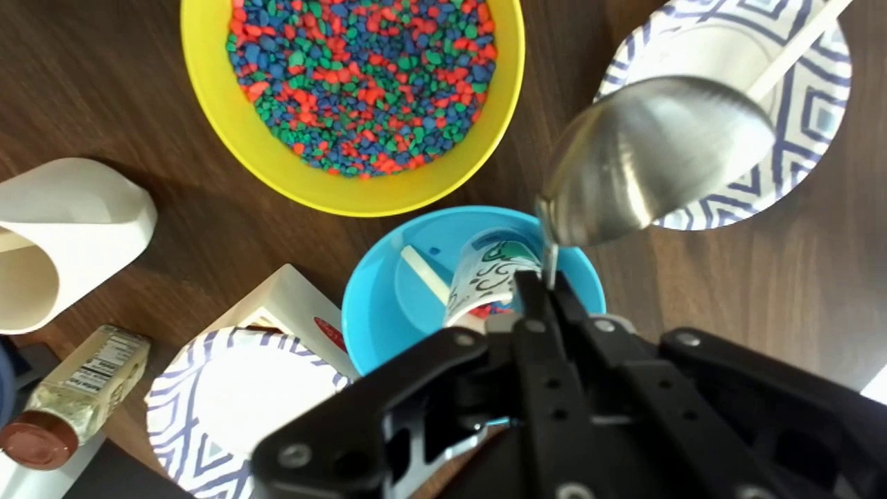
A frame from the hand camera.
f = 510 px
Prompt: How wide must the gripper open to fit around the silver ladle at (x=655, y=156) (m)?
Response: 0.035 m

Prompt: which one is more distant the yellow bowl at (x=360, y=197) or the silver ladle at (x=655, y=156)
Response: the yellow bowl

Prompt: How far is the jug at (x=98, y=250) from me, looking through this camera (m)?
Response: 0.291 m

